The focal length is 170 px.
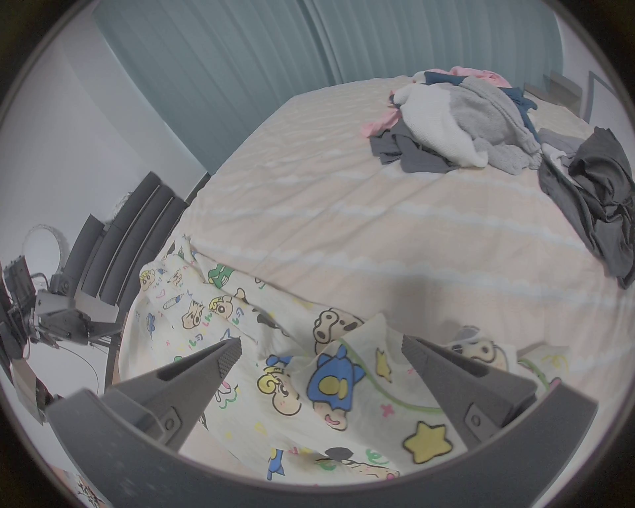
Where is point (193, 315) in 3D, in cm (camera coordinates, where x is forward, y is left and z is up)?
(18.2, 15.7, -7.8)

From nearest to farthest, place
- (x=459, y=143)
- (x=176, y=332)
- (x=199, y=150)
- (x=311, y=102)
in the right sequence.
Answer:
1. (x=459, y=143)
2. (x=176, y=332)
3. (x=311, y=102)
4. (x=199, y=150)

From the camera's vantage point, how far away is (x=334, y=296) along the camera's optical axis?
0.163m

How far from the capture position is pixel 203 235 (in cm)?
30.5

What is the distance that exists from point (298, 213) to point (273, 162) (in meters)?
0.210

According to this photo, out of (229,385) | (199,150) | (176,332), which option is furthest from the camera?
(199,150)

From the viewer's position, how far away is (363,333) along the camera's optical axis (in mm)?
116

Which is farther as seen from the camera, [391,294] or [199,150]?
[199,150]

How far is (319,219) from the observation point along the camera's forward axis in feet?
0.716

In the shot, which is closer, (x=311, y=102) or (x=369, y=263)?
(x=369, y=263)

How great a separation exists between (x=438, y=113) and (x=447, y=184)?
10.5 centimetres

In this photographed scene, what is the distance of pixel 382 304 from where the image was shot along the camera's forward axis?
145 millimetres

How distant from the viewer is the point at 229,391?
0.448 ft

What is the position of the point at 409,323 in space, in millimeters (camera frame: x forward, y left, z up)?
(129, -79, -59)

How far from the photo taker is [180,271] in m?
0.255

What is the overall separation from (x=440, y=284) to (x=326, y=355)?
0.117m

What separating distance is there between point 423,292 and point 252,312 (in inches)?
6.44

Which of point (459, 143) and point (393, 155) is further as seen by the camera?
point (393, 155)

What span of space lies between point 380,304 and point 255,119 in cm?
164.5

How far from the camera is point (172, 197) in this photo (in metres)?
1.359

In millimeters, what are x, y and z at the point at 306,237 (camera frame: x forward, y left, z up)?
(211, 13, 21)

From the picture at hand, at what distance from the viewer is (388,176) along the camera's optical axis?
221 millimetres

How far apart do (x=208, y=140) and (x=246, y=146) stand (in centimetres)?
134.6
